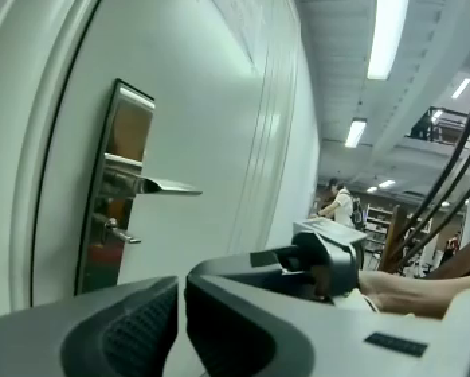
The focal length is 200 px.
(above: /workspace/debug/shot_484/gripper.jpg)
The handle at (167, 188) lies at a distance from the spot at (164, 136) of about 11.3 cm.
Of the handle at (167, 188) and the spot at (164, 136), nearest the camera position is the handle at (167, 188).
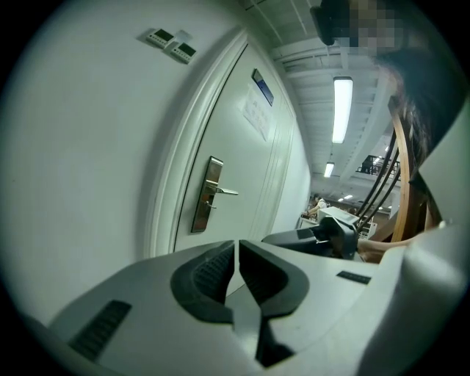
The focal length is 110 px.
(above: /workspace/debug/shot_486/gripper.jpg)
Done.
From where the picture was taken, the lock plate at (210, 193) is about 45.4 cm away.
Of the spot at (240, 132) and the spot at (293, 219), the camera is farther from the spot at (293, 219).
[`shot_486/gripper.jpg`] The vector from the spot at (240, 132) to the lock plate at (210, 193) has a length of 34.1 cm.
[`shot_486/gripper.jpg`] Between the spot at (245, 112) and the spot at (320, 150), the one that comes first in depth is the spot at (245, 112).
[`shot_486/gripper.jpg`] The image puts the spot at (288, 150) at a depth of 110.0 cm.
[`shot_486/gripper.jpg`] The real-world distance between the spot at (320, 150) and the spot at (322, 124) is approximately 102.0 cm.
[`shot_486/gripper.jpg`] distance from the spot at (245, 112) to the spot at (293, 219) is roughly 242.9 cm
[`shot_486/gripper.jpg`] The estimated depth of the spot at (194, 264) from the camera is 6.1 cm.
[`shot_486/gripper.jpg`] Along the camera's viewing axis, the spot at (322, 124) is 150.9 cm out.
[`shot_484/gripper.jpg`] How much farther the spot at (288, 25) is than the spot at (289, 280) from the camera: 69.3 cm.
